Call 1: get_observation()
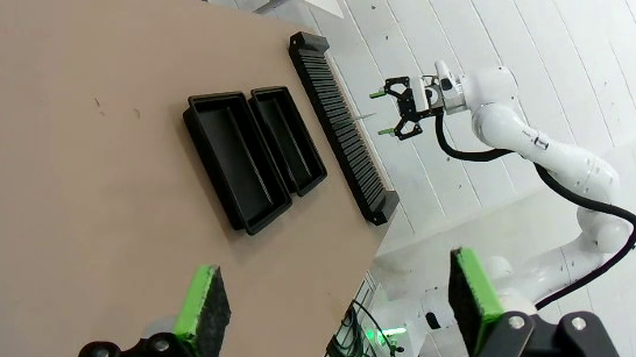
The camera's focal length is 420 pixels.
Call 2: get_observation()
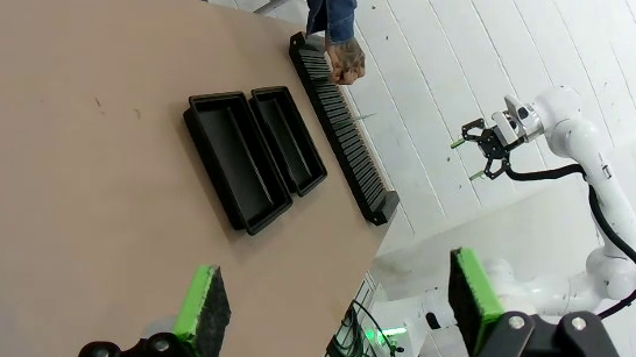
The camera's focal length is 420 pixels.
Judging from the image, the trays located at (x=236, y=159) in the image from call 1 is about 7.5 inches long.
